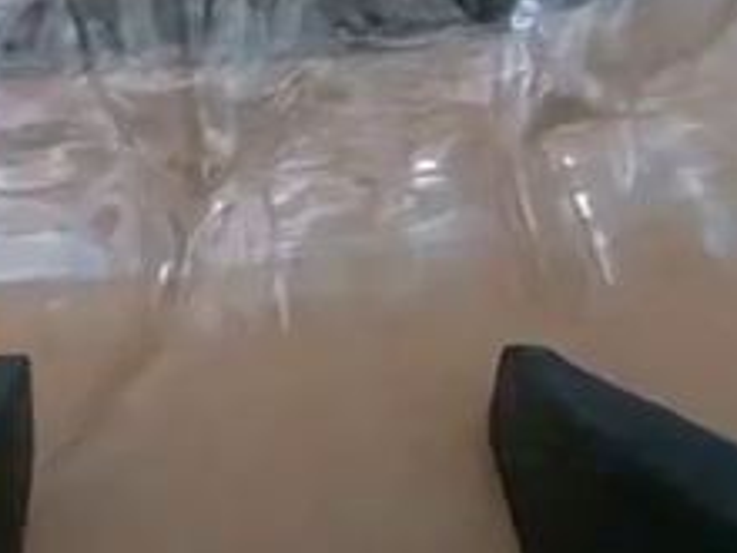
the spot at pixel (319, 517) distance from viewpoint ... 11.3 centimetres
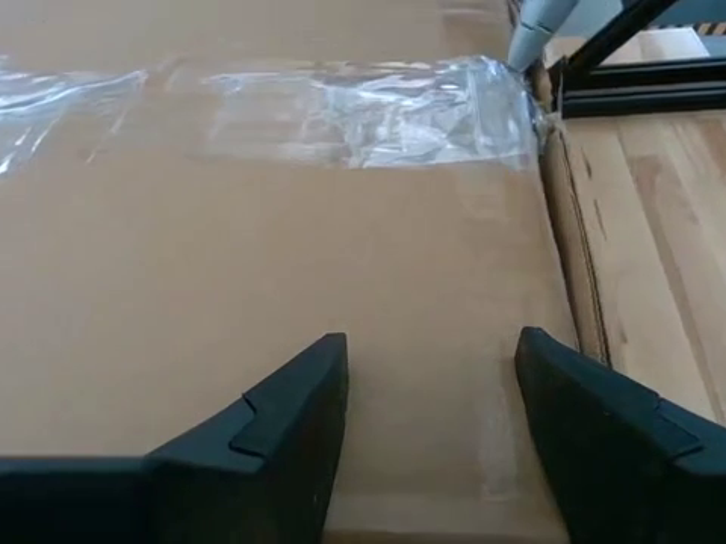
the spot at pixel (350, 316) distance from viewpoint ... 12.2 centimetres
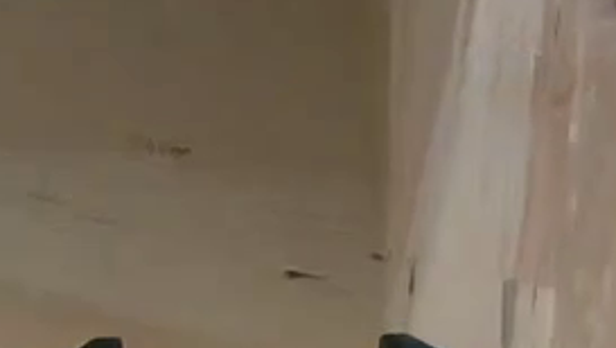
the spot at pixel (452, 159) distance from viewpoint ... 30.4 centimetres
